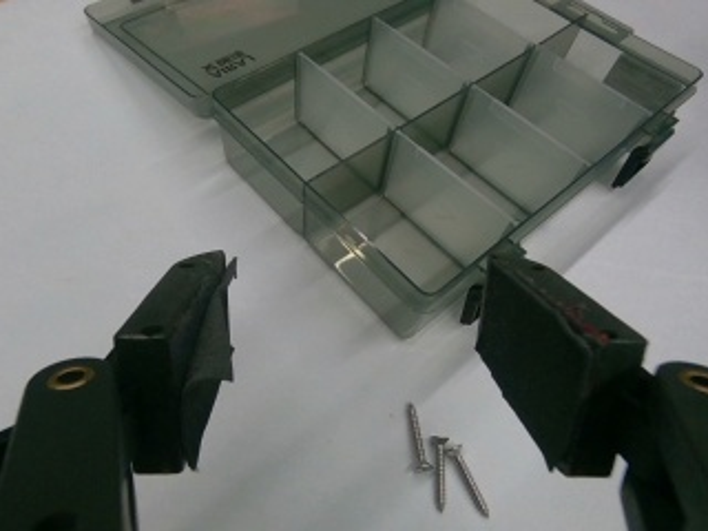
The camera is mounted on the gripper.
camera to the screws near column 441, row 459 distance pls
Approximately 17.1 cm.

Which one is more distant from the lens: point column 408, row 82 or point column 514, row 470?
Point column 408, row 82.

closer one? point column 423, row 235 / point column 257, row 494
Point column 257, row 494.

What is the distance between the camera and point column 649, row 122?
Approximately 22.3 cm.

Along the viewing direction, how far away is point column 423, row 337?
Approximately 19.8 cm.

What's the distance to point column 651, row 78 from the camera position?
Approximately 25.7 cm.

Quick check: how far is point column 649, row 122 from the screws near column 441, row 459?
Approximately 17.2 cm.

